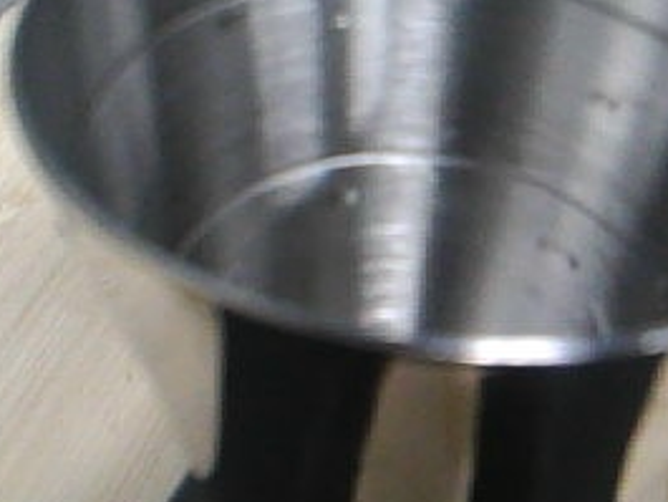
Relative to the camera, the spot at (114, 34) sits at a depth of 0.090 m.
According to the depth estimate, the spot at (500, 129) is 0.115 m from the camera.
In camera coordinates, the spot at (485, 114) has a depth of 0.114 m.
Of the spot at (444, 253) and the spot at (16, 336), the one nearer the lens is the spot at (444, 253).
